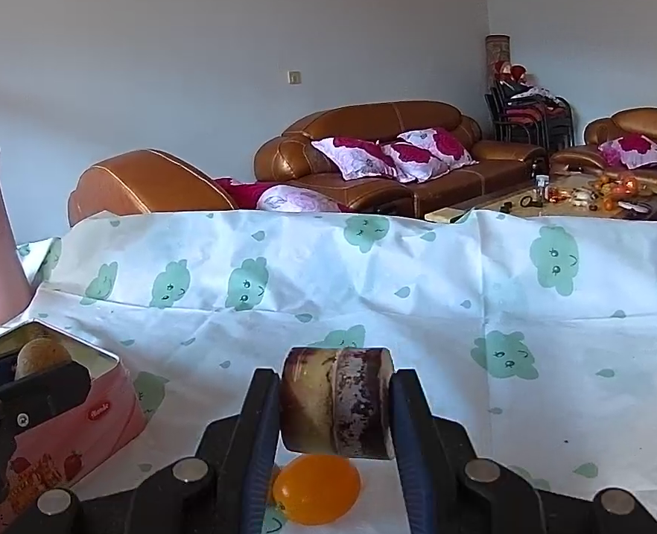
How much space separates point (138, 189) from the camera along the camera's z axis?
133.5cm

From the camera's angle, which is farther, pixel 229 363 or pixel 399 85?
pixel 399 85

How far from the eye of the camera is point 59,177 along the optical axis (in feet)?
6.957

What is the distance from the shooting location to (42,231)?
211.7 centimetres

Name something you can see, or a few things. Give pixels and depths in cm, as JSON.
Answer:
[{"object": "loose orange", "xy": [317, 489], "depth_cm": 18.2}]

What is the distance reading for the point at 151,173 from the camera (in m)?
1.404

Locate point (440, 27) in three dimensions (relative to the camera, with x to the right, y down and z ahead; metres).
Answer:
(1.021, -2.182, 3.683)

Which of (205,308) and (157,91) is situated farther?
(157,91)

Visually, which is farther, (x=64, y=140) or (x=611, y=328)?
(x=64, y=140)

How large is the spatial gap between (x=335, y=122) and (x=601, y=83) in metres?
2.616

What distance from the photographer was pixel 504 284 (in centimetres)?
36.5

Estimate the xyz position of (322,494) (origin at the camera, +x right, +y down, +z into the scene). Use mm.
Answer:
(-3, 99, 182)

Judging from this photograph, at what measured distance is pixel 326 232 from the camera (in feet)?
1.420

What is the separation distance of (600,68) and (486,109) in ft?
4.138

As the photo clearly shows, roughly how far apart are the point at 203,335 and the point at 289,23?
2.975m

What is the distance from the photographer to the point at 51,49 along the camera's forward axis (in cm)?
191.9

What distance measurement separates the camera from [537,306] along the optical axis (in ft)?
1.149

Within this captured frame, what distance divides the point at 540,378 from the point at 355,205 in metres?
1.944
